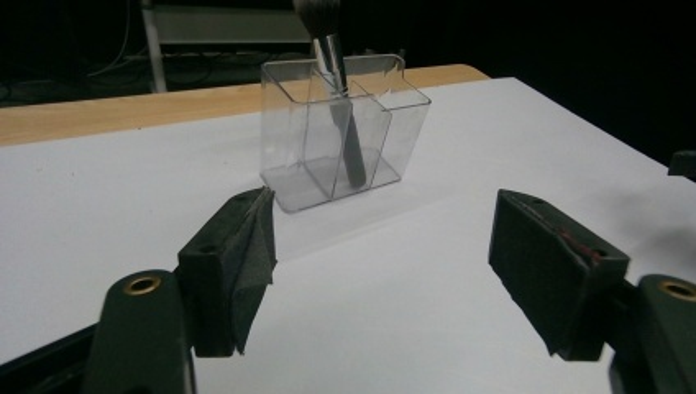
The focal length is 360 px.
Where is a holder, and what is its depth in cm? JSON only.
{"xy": [337, 140], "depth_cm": 26.2}
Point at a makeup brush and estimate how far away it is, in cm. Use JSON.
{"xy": [320, 27], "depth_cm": 24.9}
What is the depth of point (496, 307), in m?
0.262
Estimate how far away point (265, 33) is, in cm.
163.2
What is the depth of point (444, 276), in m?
0.274
